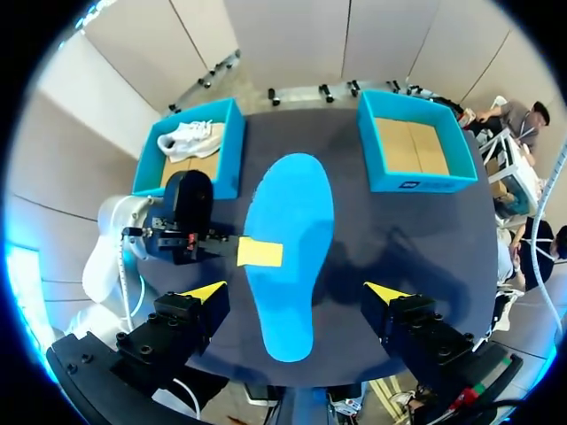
Q1. Estimate depth: the surface at x=159, y=131. I need it in inches. Round it. Reply in plain English.
A1. The camera is 21 in from the surface at x=159, y=131.

Q2. Estimate depth: the surface at x=311, y=70. I need it in inches. Round it. Reply in plain English.
A2. The camera is 48 in from the surface at x=311, y=70.

Q3. Estimate depth: the surface at x=179, y=251. I need it in inches. Round it. Reply in plain English.
A3. The camera is 6 in from the surface at x=179, y=251.

Q4. Estimate depth: the surface at x=330, y=355. I need it in inches. Round it. Reply in plain English.
A4. The camera is 18 in from the surface at x=330, y=355.

Q5. Estimate depth: the surface at x=166, y=225. I need it in inches. Round it. Reply in plain English.
A5. The camera is 7 in from the surface at x=166, y=225.

Q6. Estimate depth: the surface at x=302, y=140. I need it in inches. Round it. Reply in plain English.
A6. The camera is 23 in from the surface at x=302, y=140.

Q7. Camera-to-surface at x=407, y=197 range? I need it in inches. Round it. Reply in plain English.
A7. 20 in, roughly.

